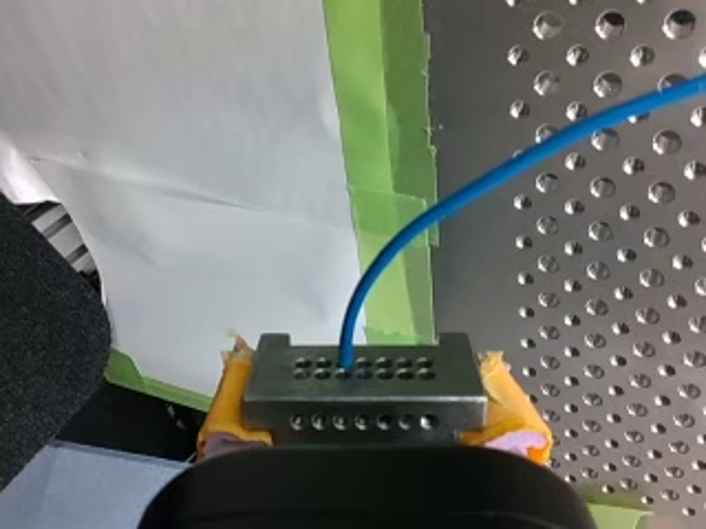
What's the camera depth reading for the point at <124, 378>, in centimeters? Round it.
56 centimetres

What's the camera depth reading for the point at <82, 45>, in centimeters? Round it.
36 centimetres

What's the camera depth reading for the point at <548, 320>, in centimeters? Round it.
30 centimetres

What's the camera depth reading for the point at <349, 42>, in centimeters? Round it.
26 centimetres

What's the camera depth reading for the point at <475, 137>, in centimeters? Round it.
26 centimetres

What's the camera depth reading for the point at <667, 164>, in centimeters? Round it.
23 centimetres

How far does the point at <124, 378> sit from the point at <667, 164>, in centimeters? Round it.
47 centimetres

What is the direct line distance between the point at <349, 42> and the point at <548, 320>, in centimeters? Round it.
15 centimetres

